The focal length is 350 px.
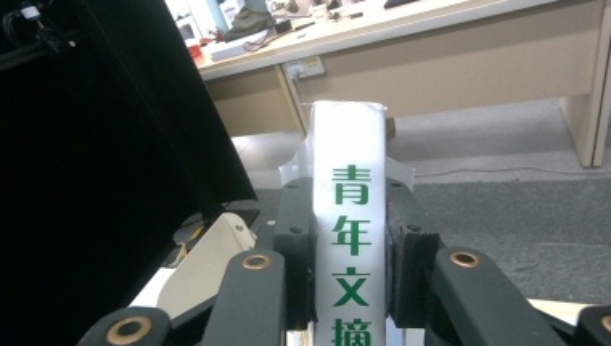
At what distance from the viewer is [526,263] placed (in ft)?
3.713

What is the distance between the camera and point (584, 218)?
1197mm

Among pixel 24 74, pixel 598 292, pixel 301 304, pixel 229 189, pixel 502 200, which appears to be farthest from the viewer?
pixel 229 189

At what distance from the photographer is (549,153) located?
1518 mm

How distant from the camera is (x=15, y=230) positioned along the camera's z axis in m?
1.113

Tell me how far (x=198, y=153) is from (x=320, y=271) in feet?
5.147

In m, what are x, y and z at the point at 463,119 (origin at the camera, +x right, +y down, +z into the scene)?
(0.892, -0.298, 1.959)

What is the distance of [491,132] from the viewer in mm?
1783

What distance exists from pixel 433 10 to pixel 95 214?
1.485 metres

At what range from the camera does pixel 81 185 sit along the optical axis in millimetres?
1314

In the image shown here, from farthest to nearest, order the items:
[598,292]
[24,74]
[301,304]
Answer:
1. [24,74]
2. [598,292]
3. [301,304]

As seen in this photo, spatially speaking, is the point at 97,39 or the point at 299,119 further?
the point at 299,119

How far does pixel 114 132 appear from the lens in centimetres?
143.9

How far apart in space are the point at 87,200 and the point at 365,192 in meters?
1.509

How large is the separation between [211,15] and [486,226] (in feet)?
15.183

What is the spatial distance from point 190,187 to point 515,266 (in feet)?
4.443

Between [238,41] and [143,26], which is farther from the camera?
[238,41]

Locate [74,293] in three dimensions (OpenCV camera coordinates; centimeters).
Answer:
(-85.1, 44.5, 127.6)

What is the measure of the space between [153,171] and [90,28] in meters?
0.626

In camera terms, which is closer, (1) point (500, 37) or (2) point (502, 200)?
(1) point (500, 37)

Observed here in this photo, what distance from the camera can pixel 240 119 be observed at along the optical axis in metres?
1.864

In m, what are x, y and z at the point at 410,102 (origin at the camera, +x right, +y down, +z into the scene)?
(0.446, -0.299, 1.478)

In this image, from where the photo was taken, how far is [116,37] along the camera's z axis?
130.0 cm
